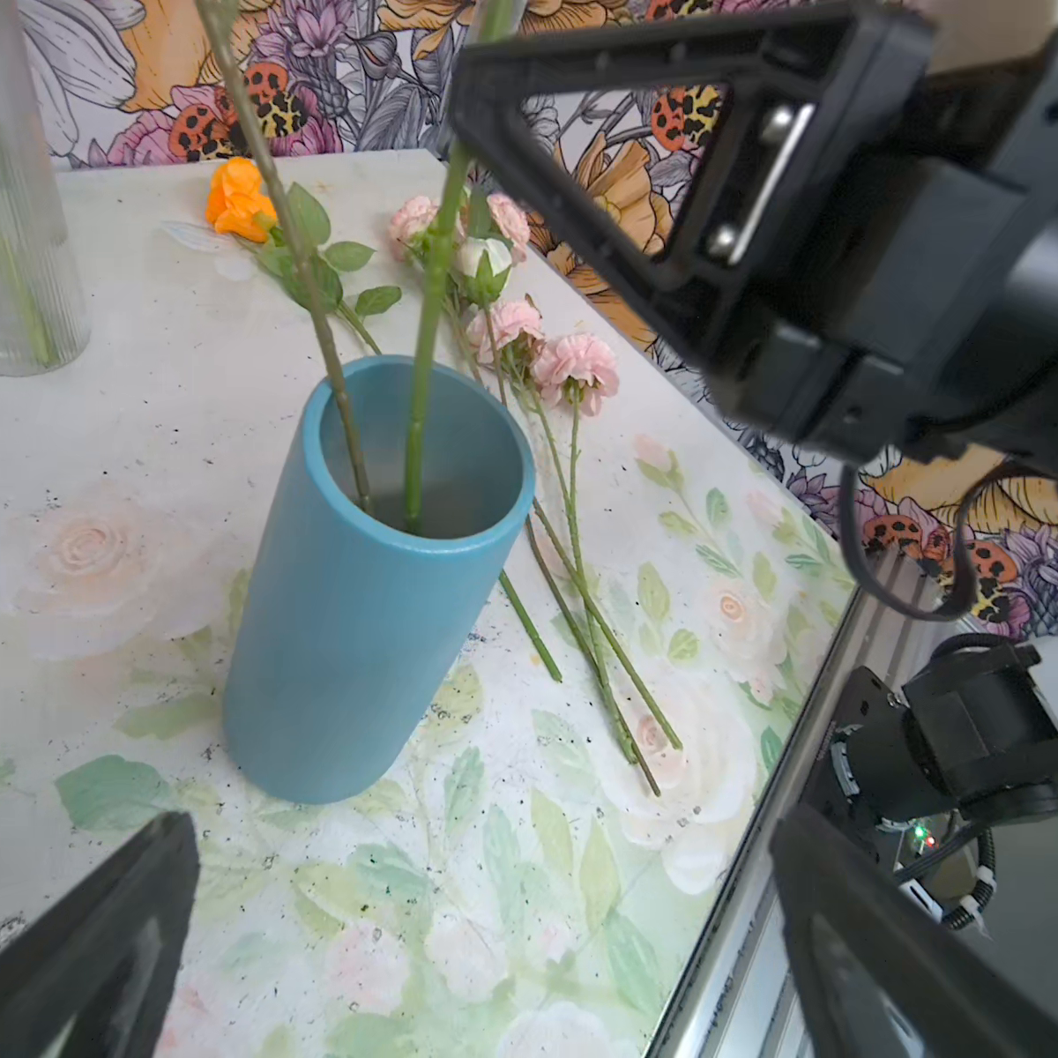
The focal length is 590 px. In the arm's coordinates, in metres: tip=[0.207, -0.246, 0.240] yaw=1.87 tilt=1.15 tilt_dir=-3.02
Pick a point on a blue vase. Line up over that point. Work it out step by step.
Blue vase: pixel (364, 600)
Going straight down, the gripper lands at: (296, 943)
Gap right in the picture ≈ -0.018 m (measured in the arm's xy plane; from this camera angle, the point appears right of the landing spot)
Gap up in the picture ≈ 0.064 m
Picture right, in the arm's axes = (cos(yaw), sin(yaw)) = (cos(1.87), sin(1.87)) = (-0.295, 0.956)
Picture up, in the arm's axes = (-sin(yaw), cos(yaw)) = (-0.956, -0.295)
Move = gap right · picture right + gap up · picture up = -0.018 · (-0.295, 0.956) + 0.064 · (-0.956, -0.295) = (-0.056, -0.036) m
New position = tip + move = (0.207, -0.246) + (-0.056, -0.036) = (0.151, -0.282) m
Distance to move = √((-0.056)² + (-0.036)²) = 0.067 m
Already lined up (within 0.02 m)? 0.067 ≥ 0.02, so no
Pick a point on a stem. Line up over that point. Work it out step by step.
Stem: pixel (617, 648)
Going straight down, the gripper lands at: (296, 943)
Gap right in the picture ≈ 0.186 m
Gap up in the picture ≈ 0.163 m
Picture right, in the arm's axes = (cos(yaw), sin(yaw)) = (cos(1.87), sin(1.87)) = (-0.295, 0.956)
Picture up, in the arm's axes = (-sin(yaw), cos(yaw)) = (-0.956, -0.295)
Move = gap right · picture right + gap up · picture up = 0.186 · (-0.295, 0.956) + 0.163 · (-0.956, -0.295) = (-0.211, 0.130) m
New position = tip + move = (0.207, -0.246) + (-0.211, 0.130) = (-0.004, -0.116) m
Distance to move = √((-0.211)² + 0.130²) = 0.248 m
Already lined up (within 0.02 m)? 0.248 ≥ 0.02, so no
